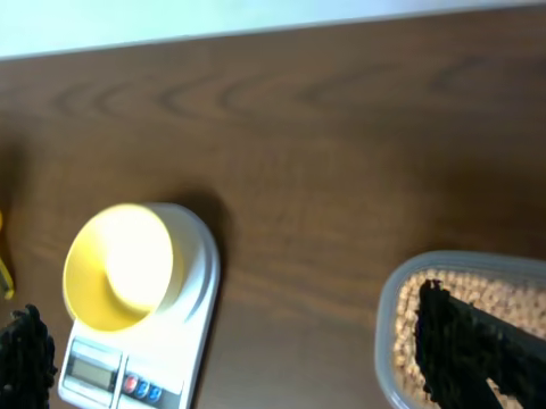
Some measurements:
The horizontal and vertical correction to target the scale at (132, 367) is 9.0 centimetres to the left and 23.0 centimetres down.
The approach-axis offset between the TCP and the scale is 19.2 centimetres.
The arm's lateral step to align the jaws with the pale-yellow bowl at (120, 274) is 10.7 centimetres to the left.
